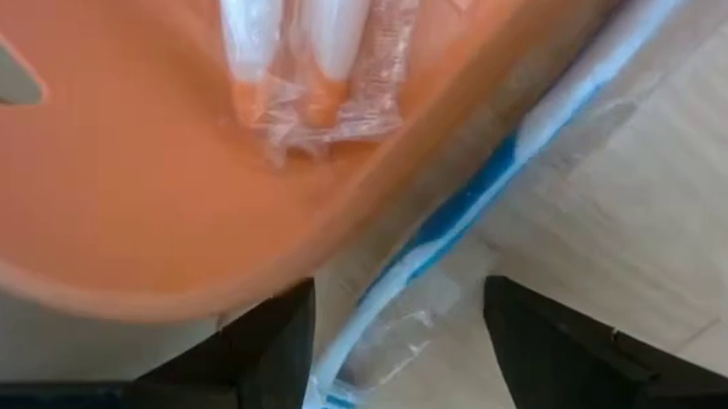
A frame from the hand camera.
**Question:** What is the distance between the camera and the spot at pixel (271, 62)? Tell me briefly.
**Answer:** The camera is 102 millimetres from the spot at pixel (271, 62).

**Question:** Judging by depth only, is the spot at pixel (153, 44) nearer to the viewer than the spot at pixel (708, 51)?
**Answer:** no

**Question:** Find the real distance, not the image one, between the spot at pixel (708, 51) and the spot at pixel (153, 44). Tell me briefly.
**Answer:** Approximately 133 millimetres.

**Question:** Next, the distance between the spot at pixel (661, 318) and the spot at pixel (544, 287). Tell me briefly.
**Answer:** Around 26 millimetres.

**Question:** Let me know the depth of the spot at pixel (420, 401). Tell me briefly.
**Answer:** Roughly 117 millimetres from the viewpoint.

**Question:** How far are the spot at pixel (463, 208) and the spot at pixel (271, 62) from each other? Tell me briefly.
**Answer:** roughly 56 millimetres

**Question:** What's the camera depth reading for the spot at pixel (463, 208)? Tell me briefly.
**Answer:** Maybe 96 millimetres.

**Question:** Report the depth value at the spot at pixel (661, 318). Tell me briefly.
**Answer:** Estimated at 98 millimetres.

